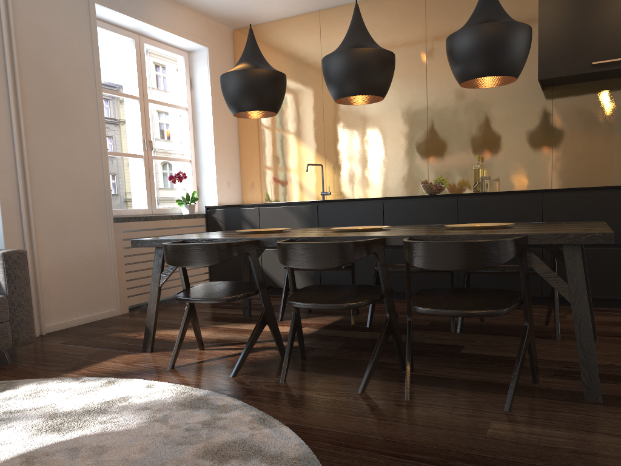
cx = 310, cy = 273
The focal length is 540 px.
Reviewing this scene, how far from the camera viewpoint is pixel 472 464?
1677 mm

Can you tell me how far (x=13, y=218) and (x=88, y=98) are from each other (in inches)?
45.6

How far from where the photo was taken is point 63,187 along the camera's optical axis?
4.00 meters

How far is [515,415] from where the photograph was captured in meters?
2.05

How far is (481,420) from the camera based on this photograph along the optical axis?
2.01m

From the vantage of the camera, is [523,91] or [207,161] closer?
[523,91]

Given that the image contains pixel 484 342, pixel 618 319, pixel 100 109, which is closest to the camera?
pixel 484 342

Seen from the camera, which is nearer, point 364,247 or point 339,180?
point 364,247

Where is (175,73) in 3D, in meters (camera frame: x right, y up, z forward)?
(-12.45, 18.47, 49.50)

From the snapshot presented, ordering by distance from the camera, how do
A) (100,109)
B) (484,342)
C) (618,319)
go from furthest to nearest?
(100,109) → (618,319) → (484,342)

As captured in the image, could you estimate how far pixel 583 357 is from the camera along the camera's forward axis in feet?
7.09

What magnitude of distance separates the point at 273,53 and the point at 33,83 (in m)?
2.65

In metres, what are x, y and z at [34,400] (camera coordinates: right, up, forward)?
(-1.24, -0.57, 2.41)

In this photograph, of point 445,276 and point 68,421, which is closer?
point 68,421

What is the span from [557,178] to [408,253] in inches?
120

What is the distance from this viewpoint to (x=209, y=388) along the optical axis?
252cm

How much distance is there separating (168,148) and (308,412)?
1974 inches

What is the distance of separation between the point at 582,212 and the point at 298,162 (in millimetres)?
2863

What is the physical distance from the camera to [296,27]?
5.51m

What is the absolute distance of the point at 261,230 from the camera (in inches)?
140

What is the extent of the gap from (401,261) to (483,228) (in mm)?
1883

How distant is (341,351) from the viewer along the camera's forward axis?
3059 millimetres

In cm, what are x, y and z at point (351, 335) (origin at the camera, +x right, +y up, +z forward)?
(26, -40, 342)
